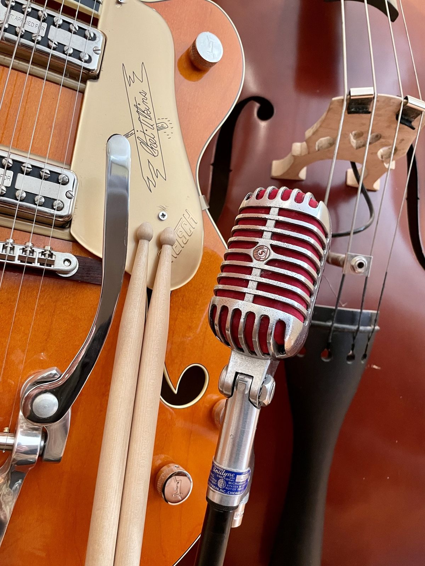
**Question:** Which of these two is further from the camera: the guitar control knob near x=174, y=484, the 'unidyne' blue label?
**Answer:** the guitar control knob

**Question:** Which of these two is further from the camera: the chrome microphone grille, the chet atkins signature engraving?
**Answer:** the chet atkins signature engraving

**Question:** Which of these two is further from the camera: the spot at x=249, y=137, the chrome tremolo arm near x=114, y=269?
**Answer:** the spot at x=249, y=137

